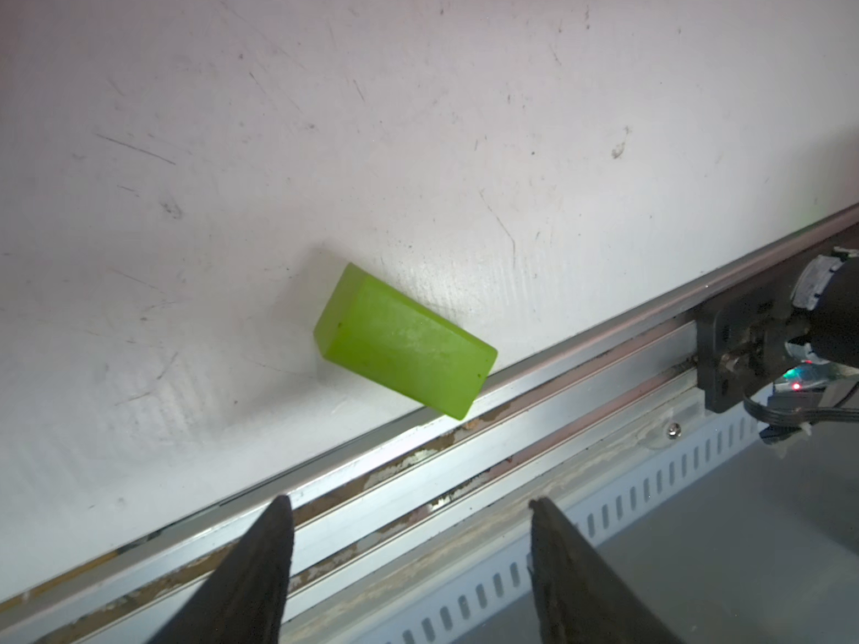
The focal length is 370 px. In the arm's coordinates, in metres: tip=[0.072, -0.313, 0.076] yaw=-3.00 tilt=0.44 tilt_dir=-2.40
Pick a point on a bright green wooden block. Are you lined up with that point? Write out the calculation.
Bright green wooden block: at (381, 335)
Going straight down, the gripper lands at: (348, 401)
Error right in the image ≈ 0.007 m
Error up in the image ≈ 0.033 m
Image right, in the arm's axes = (cos(yaw), sin(yaw)) = (cos(-3.00), sin(-3.00)) = (-0.990, -0.141)
Image up, in the arm's axes = (-sin(yaw), cos(yaw)) = (0.141, -0.990)
Move = error right * image right + error up * image up = 0.007 * (-0.990, -0.141) + 0.033 * (0.141, -0.990) = (-0.002, -0.034) m
New position = tip + move = (0.072, -0.313) + (-0.002, -0.034) = (0.070, -0.347) m
Distance to move = sqrt((-0.002)^2 + (-0.034)^2) = 0.034 m
Lined up (within 0.02 m)? 0.034 >= 0.02, so no
